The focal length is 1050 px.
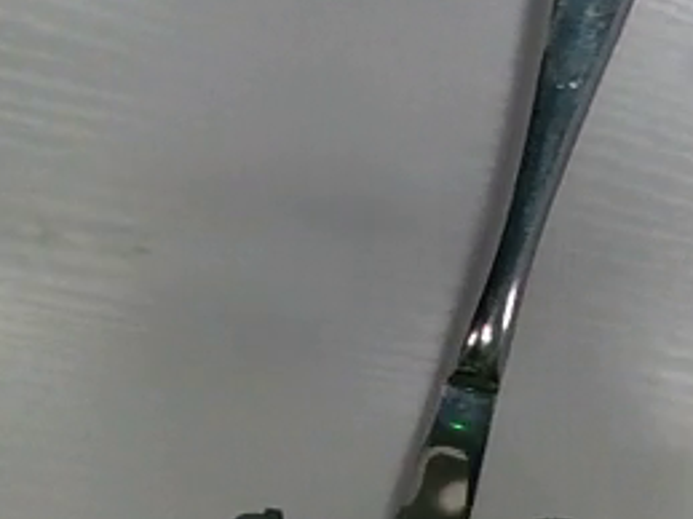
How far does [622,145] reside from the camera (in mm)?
204

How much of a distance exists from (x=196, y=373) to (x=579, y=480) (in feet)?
0.283

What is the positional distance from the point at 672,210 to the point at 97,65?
0.111 metres

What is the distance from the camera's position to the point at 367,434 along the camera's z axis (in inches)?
8.60

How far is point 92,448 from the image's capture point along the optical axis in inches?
8.46

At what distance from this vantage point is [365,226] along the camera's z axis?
8.08 inches

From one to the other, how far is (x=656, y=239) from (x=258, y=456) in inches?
3.67

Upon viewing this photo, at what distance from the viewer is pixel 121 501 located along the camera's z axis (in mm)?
219

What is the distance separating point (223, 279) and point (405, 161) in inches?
1.63

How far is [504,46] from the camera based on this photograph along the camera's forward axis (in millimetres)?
197

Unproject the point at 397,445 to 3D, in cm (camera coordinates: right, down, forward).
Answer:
(1.1, 3.9, 22.0)

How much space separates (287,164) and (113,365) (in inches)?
2.07

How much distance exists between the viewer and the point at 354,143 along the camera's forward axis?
0.200m

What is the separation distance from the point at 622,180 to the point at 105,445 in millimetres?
116

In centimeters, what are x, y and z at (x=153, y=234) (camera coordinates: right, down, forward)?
(-3.6, -0.4, 20.3)

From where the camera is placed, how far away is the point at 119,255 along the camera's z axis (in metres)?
0.204

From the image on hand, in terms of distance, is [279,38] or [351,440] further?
[351,440]

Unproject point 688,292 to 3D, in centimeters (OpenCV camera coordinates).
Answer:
(7.1, 0.7, 21.4)

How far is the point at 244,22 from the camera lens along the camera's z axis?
0.634 feet
